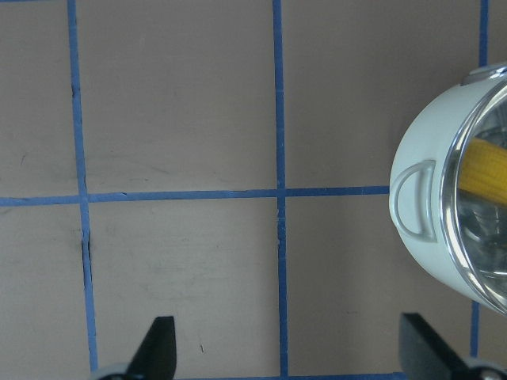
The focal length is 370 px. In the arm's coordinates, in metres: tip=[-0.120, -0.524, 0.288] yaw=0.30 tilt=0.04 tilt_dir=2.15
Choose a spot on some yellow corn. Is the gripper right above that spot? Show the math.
Yellow corn: at (483, 177)
Going straight down, the gripper lands at: (268, 222)
Gap right in the picture ~ 0.203 m
Gap up in the picture ~ 0.057 m
Picture right, in the arm's axes = (cos(yaw), sin(yaw)) = (cos(0.30), sin(0.30)) = (0.955, 0.296)
Picture up, in the arm's axes = (-sin(yaw), cos(yaw)) = (-0.296, 0.955)
Move = gap right * picture right + gap up * picture up = 0.203 * (0.955, 0.296) + 0.057 * (-0.296, 0.955) = (0.177, 0.115) m
Goal = tip + move = (-0.120, -0.524) + (0.177, 0.115) = (0.057, -0.409) m
Length of the move = sqrt(0.177**2 + 0.115**2) = 0.211 m
Lined up (within 0.02 m)? 0.211 >= 0.02, so no
